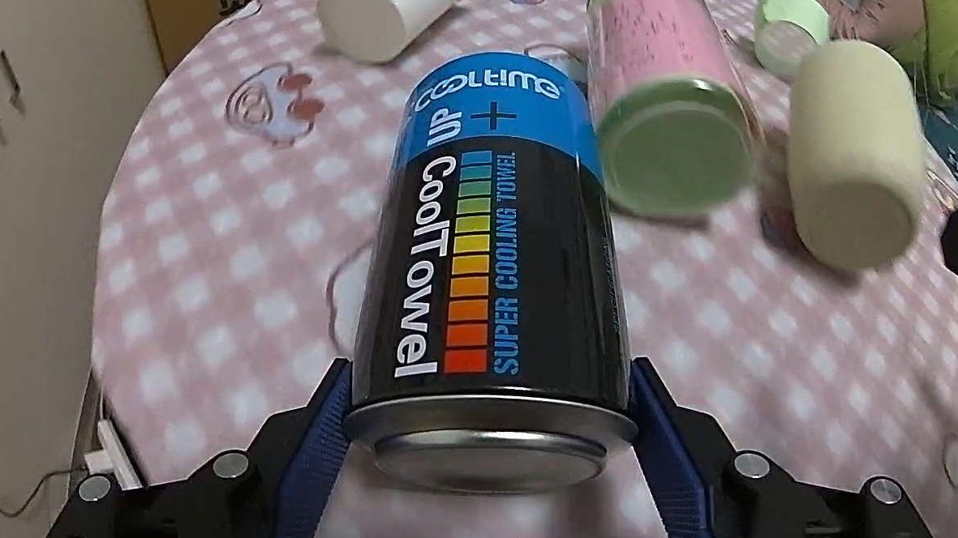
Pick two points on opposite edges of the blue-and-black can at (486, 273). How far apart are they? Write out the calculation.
True size ~ 5.6 cm
Endpoints: (367, 273), (616, 273)
Apparent size = 616 - 367 = 249 px
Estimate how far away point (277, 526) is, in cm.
6.3
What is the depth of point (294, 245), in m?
0.168
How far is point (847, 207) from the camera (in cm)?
16.1
